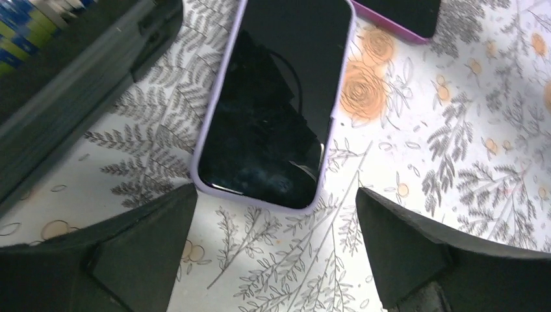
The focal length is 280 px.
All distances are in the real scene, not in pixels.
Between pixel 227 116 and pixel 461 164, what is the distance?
0.185m

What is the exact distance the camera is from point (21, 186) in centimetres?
11.7

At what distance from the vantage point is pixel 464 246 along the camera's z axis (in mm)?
71

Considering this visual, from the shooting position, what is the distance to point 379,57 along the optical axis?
0.206m

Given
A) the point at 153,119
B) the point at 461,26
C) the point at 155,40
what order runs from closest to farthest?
the point at 155,40, the point at 153,119, the point at 461,26

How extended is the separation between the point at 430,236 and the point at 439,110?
0.169 meters

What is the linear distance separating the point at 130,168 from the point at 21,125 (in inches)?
2.20

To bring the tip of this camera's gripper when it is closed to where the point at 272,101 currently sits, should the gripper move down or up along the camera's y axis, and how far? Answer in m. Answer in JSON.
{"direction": "up", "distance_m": 0.052}

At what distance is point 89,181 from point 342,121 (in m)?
0.152

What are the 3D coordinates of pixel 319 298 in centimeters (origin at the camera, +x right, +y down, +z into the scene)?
(2.6, 8.4, 16.8)

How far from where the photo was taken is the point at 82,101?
0.114 m

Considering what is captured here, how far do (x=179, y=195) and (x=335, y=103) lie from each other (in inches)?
4.29

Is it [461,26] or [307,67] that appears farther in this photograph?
[461,26]

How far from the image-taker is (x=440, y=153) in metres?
0.212

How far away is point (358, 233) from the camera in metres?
0.182

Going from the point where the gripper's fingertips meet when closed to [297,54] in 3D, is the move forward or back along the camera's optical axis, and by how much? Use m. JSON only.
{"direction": "forward", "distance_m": 0.023}

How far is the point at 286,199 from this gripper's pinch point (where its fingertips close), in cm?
1.4

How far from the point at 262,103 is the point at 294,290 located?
111mm

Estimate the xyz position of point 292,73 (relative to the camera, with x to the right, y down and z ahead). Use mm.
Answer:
(9, -52, 170)

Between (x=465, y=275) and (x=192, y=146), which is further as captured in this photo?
(x=192, y=146)

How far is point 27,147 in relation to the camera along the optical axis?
10.4cm

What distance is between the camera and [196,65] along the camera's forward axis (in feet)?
0.538

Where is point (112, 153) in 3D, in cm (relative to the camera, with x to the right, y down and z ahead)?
(-8.6, -0.3, 14.5)

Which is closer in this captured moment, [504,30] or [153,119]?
[153,119]

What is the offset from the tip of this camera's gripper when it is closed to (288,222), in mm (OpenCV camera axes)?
(9, 20, 19)

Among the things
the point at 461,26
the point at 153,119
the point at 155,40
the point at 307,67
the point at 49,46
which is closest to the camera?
the point at 49,46

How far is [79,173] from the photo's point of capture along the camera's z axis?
0.139 m
